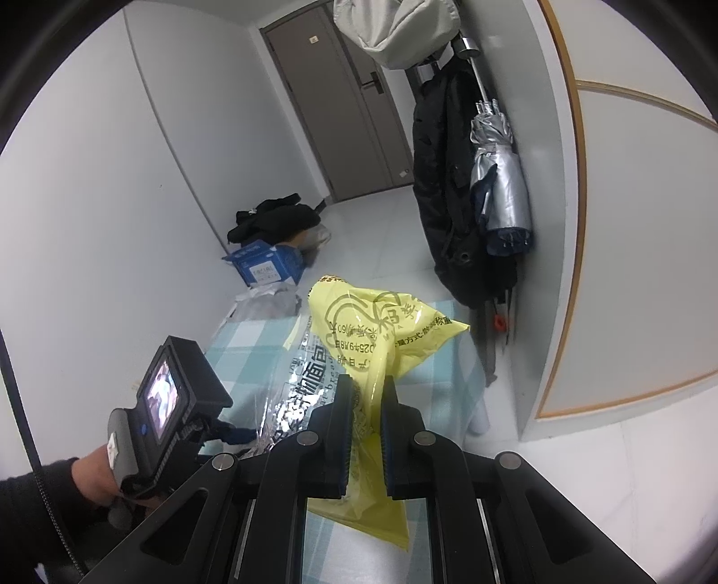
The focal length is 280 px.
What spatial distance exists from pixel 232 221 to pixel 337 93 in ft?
4.868

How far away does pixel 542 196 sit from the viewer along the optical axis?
25.6 cm

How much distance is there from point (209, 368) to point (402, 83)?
241.0 cm

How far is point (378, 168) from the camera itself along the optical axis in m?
2.229

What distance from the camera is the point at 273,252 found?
4.322 feet

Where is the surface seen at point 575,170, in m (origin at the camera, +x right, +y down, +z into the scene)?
(0.191, -0.129, 0.172)

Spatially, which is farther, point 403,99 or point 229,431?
point 403,99

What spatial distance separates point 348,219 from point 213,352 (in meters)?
1.738

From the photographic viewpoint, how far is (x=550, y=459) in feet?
1.565

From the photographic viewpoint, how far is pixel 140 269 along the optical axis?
85.0 cm

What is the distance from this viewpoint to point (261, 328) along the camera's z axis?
46.3 centimetres

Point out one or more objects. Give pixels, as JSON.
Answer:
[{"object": "black sleeve", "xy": [32, 503]}]

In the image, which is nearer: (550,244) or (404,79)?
(550,244)

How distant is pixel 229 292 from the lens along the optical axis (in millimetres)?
1333

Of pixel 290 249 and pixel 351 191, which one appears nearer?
pixel 290 249

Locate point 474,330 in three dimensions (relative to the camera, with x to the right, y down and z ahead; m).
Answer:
(0.346, 0.060, 0.830)

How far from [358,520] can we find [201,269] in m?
1.380

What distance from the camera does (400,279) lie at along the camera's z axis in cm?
118.6
